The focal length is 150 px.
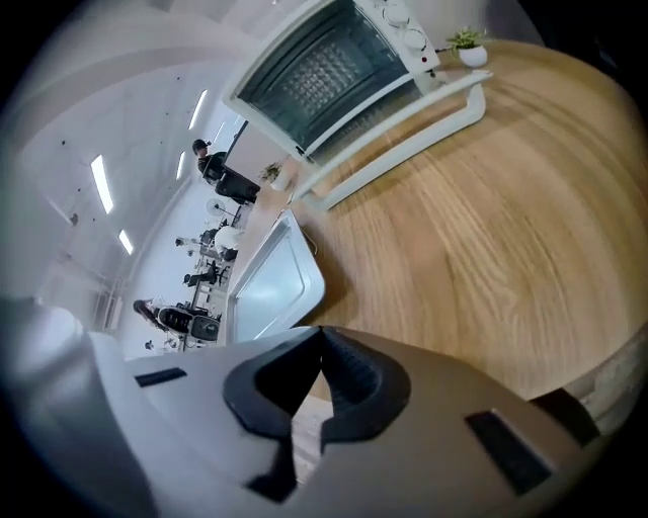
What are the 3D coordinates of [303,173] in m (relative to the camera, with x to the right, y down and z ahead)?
(-0.053, -0.211, 0.381)

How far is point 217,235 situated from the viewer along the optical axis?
89.56 inches

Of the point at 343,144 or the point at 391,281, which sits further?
the point at 343,144

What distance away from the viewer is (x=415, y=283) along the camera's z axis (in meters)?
0.11

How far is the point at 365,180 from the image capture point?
18.8cm

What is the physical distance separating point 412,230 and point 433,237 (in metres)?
0.02

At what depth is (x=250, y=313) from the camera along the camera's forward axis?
290mm

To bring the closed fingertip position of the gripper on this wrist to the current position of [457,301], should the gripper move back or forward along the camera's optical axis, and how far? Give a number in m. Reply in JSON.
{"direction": "back", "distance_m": 0.023}

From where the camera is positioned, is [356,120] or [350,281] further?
[356,120]

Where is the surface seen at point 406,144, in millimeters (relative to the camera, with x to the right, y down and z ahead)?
(99, -128, 145)

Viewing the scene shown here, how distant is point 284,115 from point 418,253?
422 millimetres

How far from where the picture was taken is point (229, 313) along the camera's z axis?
1.150 ft

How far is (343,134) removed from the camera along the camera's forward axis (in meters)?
0.30

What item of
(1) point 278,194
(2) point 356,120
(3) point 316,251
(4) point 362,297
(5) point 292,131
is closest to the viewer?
(4) point 362,297

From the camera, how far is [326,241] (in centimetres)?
20.7

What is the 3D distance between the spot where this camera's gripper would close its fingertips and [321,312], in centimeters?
6.1

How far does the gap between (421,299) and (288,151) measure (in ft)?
1.33

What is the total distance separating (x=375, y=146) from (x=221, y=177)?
1402mm

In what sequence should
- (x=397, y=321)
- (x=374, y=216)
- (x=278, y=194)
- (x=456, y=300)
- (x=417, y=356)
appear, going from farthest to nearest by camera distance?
(x=278, y=194) > (x=374, y=216) > (x=397, y=321) > (x=456, y=300) > (x=417, y=356)

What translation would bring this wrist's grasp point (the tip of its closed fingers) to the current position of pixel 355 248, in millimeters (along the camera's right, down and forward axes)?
(43, -57, 60)

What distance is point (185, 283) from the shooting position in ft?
9.11

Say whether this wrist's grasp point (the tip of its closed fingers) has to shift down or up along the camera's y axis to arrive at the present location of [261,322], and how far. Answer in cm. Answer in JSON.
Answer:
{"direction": "down", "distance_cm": 7.1}

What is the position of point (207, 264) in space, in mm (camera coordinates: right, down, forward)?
(-3121, 338, 3522)

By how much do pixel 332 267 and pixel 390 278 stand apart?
7.2 centimetres

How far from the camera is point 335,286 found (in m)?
0.17

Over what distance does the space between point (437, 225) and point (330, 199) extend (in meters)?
0.15
